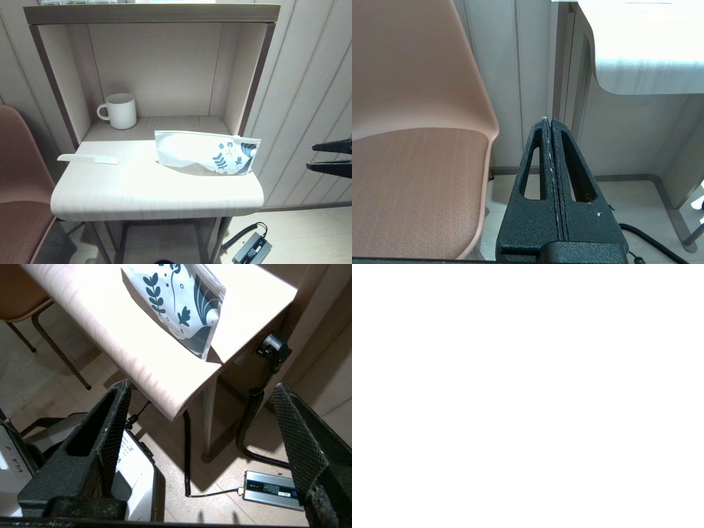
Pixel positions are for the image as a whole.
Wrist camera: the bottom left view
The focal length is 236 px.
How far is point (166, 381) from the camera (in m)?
0.258
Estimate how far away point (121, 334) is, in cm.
28.4
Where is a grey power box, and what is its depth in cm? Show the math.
Position in the image: (269, 489)
Edge pixels: (270, 504), (275, 475)
Size in pixels = √((275 − 270)² + (504 − 475)²) = 29 px
Physical size ≈ 11.3 cm
Distance = focal length × physical size / size in pixels = 236 × 11.3 / 29 = 92.0 cm
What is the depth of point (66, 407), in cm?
112.4
